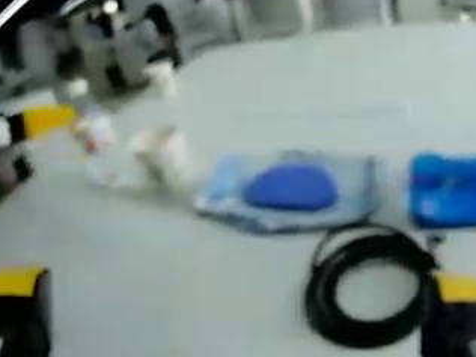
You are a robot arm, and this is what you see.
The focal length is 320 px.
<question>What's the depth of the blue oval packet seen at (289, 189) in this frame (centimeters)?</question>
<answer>35.3 cm.</answer>
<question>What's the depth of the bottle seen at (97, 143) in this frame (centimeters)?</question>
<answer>46.1 cm.</answer>
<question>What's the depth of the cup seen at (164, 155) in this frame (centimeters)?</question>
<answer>39.7 cm.</answer>
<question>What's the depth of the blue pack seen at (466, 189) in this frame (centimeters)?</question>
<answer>25.3 cm.</answer>
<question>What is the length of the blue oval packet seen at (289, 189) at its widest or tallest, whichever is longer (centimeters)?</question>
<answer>10.4 cm.</answer>
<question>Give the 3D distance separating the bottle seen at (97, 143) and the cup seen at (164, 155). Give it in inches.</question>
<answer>5.4 in.</answer>
